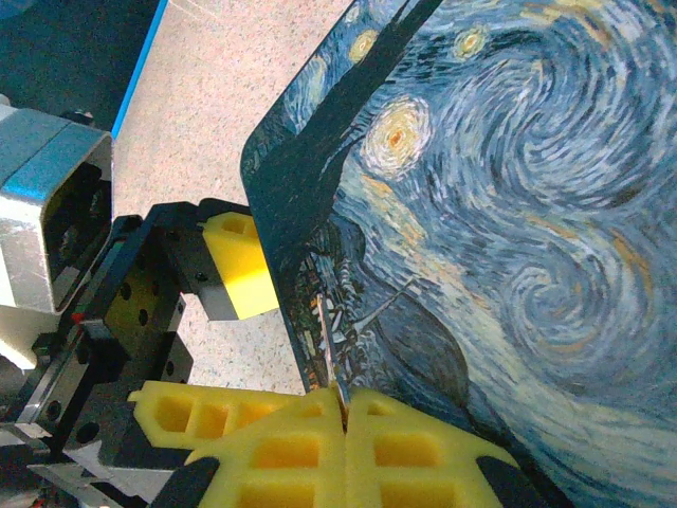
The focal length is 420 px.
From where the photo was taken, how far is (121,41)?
1.971 ft

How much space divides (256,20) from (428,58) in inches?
11.91

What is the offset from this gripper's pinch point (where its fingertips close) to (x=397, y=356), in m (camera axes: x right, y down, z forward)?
(0.013, -0.011, 0.009)

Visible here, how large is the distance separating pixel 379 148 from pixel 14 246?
0.10 meters

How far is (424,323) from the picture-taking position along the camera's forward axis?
0.10 metres

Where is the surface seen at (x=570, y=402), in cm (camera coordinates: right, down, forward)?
(4.2, 2.6, 7.5)

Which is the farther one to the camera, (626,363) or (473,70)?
(473,70)

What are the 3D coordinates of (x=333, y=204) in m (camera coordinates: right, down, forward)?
(-0.002, -0.017, 0.132)

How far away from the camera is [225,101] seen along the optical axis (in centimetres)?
36.4

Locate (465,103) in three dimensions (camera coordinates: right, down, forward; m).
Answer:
(0.032, -0.039, 0.104)

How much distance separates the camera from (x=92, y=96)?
0.60 metres

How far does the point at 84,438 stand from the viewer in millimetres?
116

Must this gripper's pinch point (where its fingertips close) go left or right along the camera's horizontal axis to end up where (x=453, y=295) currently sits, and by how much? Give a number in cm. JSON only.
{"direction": "right", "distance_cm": 2.5}

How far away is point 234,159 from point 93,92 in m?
0.42

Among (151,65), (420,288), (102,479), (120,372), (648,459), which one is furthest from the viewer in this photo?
(151,65)

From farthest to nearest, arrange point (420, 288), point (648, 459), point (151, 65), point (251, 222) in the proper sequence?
1. point (151, 65)
2. point (251, 222)
3. point (420, 288)
4. point (648, 459)

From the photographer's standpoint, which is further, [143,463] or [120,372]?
[120,372]

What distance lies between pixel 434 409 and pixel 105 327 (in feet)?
0.37

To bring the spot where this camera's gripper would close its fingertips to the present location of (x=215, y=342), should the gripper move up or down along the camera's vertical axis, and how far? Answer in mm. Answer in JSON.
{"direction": "down", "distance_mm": 24}

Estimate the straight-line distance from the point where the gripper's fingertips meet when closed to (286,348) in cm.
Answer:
15.0

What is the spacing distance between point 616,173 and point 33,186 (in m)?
0.12

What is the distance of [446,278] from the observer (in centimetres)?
9.9

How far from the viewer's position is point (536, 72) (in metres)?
0.09

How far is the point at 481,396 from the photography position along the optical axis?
86 millimetres

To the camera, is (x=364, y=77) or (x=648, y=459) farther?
(x=364, y=77)

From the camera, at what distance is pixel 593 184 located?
8.1 cm

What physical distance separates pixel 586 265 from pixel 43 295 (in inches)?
5.50
